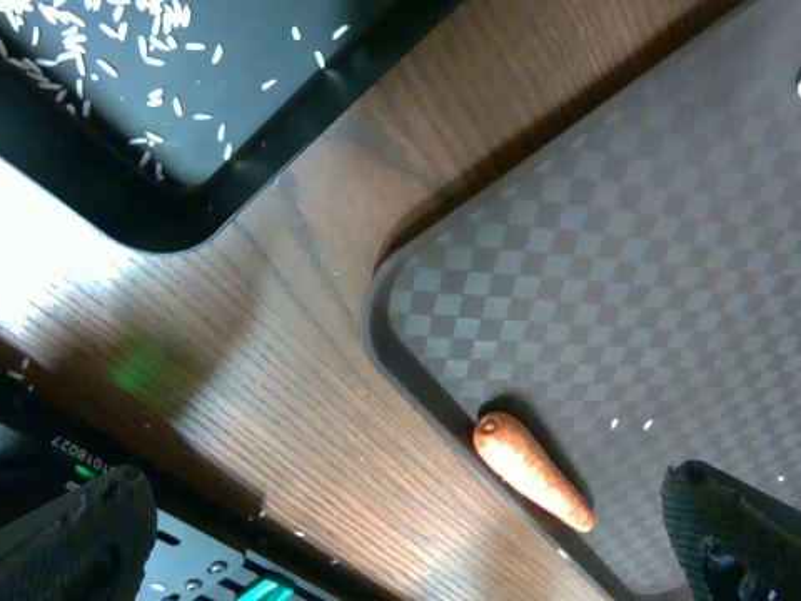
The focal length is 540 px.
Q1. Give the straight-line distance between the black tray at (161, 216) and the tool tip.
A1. I estimate 0.15m.

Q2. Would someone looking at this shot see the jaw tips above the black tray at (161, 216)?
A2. No.

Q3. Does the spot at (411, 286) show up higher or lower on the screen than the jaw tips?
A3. In the 2D image, the spot at (411, 286) appears higher than the jaw tips.

